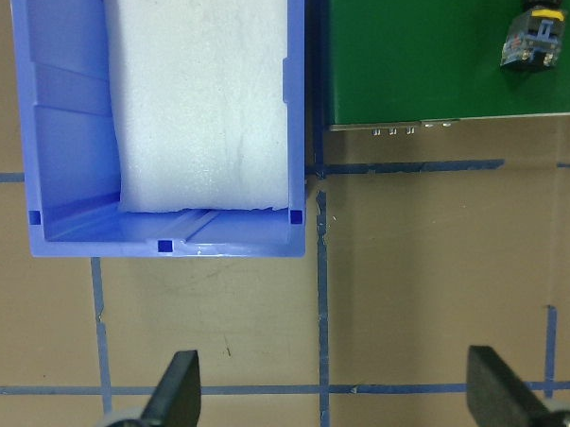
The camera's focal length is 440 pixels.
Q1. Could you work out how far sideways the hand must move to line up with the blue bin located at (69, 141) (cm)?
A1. Left by 19.6 centimeters.

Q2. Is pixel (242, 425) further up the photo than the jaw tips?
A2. No.

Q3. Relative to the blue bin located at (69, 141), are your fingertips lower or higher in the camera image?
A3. Lower.

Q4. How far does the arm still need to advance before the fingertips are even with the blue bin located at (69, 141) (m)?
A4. Approx. 0.201 meters.

